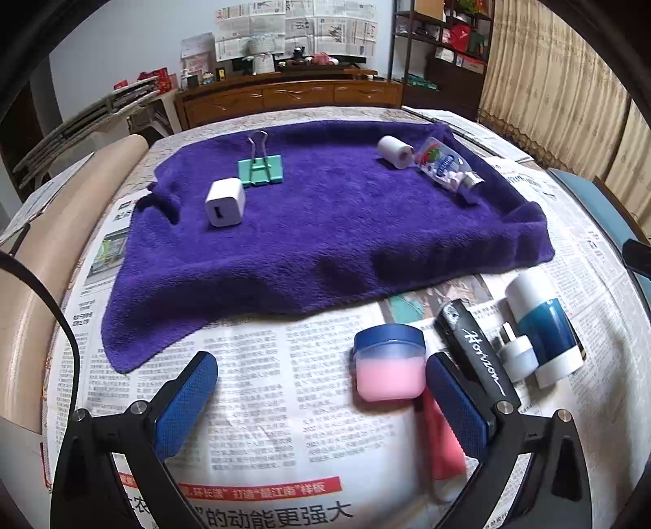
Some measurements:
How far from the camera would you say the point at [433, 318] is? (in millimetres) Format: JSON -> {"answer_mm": 141}
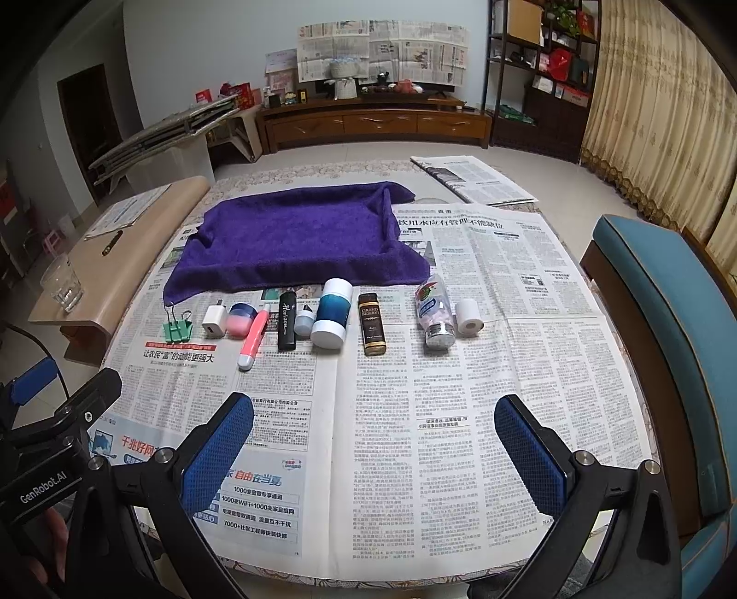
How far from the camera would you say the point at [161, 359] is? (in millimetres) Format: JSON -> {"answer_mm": 297}
